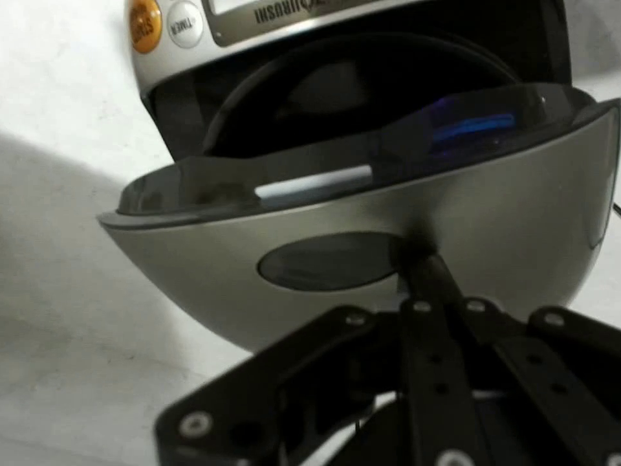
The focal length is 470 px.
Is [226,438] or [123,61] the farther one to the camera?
[123,61]

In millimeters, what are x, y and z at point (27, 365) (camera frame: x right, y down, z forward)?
(-391, 184, 678)

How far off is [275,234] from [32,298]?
0.631 metres

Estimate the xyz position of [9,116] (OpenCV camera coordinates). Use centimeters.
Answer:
(-28.5, -11.1, 46.6)

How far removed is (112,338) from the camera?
28.32 inches

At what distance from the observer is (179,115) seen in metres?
0.247

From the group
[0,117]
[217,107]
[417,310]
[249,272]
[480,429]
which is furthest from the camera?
[0,117]

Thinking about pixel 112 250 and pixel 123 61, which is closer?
pixel 123 61

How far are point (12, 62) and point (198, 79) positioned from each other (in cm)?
29.3

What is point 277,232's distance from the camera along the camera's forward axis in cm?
15.6

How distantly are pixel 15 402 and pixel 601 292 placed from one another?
77.3 cm

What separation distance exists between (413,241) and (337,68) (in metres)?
0.103

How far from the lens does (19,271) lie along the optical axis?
0.627m

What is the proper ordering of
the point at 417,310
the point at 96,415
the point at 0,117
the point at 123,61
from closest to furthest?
the point at 417,310, the point at 123,61, the point at 0,117, the point at 96,415

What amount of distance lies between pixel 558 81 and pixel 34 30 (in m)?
0.403

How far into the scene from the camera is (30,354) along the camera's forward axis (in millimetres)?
688

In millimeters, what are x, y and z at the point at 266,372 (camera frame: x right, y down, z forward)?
(-9, 29, 100)

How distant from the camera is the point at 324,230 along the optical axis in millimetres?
155

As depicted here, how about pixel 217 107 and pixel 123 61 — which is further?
pixel 123 61

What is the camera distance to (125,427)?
2.270ft

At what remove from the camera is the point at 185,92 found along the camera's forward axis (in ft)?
0.778

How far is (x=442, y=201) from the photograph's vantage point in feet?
0.487

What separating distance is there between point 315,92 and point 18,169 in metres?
0.414
